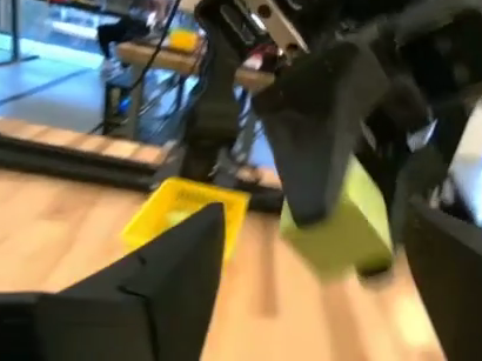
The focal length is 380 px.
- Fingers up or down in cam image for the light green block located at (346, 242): down
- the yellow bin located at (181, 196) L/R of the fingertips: left
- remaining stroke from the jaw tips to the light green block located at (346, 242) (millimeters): 19
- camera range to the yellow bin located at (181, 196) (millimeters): 523
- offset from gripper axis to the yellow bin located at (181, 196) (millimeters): left by 143; down by 179
